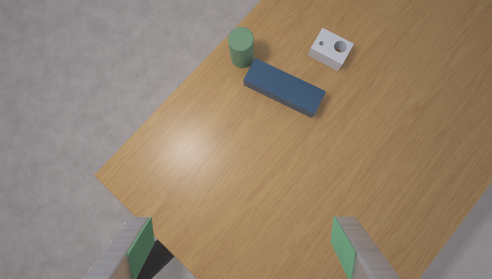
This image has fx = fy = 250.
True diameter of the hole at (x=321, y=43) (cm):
0.9
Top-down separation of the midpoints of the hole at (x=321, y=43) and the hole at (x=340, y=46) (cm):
3.5
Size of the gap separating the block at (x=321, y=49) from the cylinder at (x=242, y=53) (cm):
10.6
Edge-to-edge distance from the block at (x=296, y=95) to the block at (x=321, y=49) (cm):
6.1
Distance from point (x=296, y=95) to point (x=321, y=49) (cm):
10.2
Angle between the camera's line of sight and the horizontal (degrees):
81
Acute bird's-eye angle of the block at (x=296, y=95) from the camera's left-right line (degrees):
27
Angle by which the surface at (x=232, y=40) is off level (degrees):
1
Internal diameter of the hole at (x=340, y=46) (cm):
2.4
